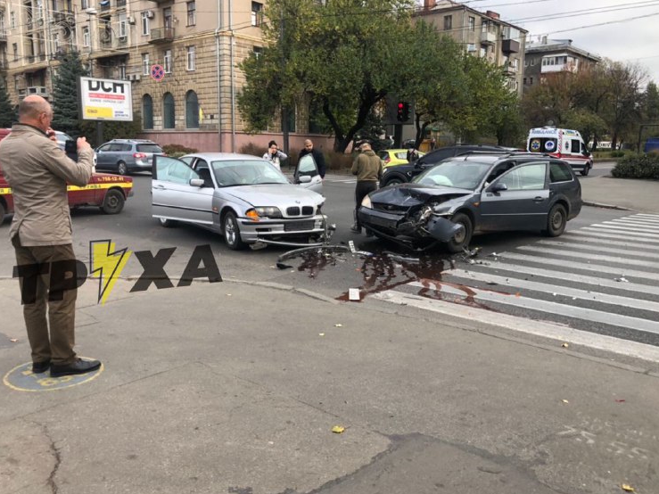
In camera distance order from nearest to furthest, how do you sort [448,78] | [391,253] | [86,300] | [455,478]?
1. [455,478]
2. [86,300]
3. [391,253]
4. [448,78]

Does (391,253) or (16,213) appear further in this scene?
(391,253)

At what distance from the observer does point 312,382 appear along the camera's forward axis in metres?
4.53

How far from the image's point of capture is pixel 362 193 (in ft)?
39.7

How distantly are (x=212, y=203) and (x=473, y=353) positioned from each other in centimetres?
660

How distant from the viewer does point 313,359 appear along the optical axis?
198 inches

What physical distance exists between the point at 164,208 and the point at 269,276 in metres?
4.46

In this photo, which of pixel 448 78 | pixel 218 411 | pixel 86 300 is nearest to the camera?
pixel 218 411

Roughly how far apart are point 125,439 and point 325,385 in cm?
150

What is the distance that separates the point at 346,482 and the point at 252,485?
19.8 inches

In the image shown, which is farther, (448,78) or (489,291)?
(448,78)

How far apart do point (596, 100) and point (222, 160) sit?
2705 inches

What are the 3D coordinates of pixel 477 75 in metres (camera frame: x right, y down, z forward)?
(9.72, -11.26, 38.61)

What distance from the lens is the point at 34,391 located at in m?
4.32

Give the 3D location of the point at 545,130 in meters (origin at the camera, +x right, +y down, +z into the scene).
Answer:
(12.80, -6.90, 34.79)

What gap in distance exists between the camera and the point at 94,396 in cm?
423

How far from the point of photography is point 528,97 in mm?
68904

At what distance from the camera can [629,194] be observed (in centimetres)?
2310

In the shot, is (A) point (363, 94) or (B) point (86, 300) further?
(A) point (363, 94)

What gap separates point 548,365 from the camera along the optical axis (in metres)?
5.04

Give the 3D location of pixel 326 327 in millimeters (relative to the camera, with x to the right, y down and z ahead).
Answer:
(-27, 822, 5994)

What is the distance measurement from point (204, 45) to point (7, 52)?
110ft

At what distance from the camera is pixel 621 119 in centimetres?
7111
